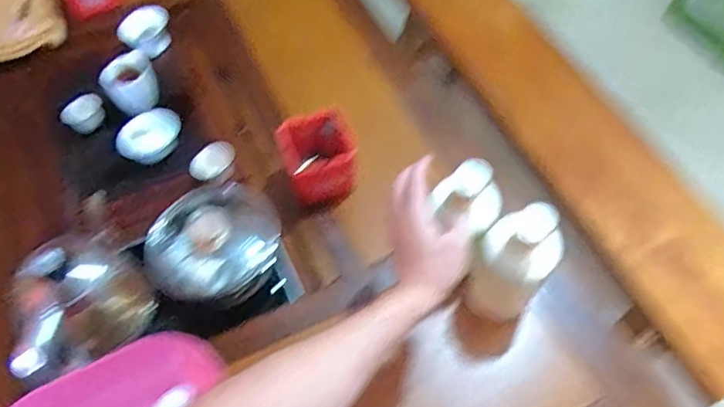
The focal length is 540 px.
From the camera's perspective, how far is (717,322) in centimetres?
104.4

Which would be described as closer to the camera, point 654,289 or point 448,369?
point 448,369

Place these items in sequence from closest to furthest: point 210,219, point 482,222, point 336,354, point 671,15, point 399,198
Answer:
point 336,354 → point 399,198 → point 482,222 → point 210,219 → point 671,15

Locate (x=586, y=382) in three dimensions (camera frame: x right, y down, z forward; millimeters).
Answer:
(278, 222, 679)

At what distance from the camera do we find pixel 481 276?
2.434ft

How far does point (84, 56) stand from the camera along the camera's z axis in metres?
1.158

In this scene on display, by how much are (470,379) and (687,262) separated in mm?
680

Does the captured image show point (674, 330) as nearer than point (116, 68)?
No

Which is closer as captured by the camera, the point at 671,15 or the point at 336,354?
the point at 336,354

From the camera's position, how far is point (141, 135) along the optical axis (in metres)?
0.883

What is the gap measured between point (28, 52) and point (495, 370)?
1.025m

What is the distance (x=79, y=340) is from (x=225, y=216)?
24.6 cm

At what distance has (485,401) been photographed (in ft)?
2.201

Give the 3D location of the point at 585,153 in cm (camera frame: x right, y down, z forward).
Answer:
(53.1, -12.0, 129.7)

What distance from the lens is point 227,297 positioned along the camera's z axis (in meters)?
0.743

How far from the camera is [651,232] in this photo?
114.5cm

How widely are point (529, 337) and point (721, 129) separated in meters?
1.907

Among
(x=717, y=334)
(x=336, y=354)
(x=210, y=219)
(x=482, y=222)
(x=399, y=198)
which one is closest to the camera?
(x=336, y=354)

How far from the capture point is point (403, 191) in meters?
0.570

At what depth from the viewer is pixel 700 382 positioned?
1.017 metres

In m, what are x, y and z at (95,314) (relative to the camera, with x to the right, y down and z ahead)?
(-0.327, 0.136, 0.656)

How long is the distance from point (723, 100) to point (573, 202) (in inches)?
53.14

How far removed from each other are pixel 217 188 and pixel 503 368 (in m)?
0.464
